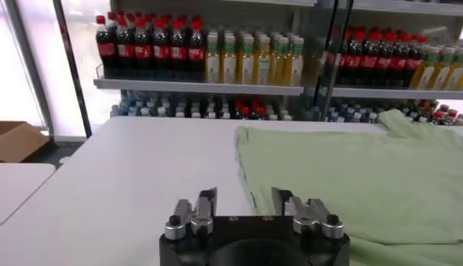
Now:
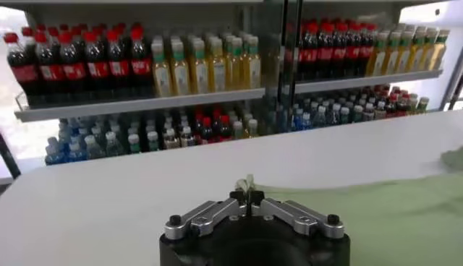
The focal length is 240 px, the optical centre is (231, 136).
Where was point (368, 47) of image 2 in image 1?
[416, 59]
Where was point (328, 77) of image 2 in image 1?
[368, 85]
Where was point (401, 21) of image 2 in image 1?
[461, 37]
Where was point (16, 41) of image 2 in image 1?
[104, 22]
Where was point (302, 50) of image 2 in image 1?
[345, 55]
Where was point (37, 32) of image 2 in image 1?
[118, 17]
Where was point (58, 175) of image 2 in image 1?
[133, 122]
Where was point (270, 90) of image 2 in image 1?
[308, 90]
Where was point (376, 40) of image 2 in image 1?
[426, 53]
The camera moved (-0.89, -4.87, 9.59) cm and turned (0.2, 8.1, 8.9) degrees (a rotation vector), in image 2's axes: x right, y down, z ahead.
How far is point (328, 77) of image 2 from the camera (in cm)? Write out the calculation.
In image 1: (368, 85)
Lens distortion: small
With the camera's turn undone = (368, 85) rotated by (-0.2, -8.1, -8.9) degrees = (318, 72)
Parallax in x = 318 - 328 = -10 px
Pixels from centre = 318 - 231 = 87 px
Depth = (focal length * move right - pixels from centre * move ahead) / parallax = (240 * (-0.89) - 87 * 9.59) / (-10) = (-213.6 - 834.33) / (-10) = -1047.93 / (-10) = 104.8 cm
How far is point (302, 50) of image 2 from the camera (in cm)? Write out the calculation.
In image 1: (345, 55)
Lens distortion: small
With the camera's turn undone = (345, 55) rotated by (-0.2, -8.1, -8.9) degrees = (293, 47)
Parallax in x = 293 - 302 = -9 px, too small to triangulate
Estimated depth ≈ 97.6 cm
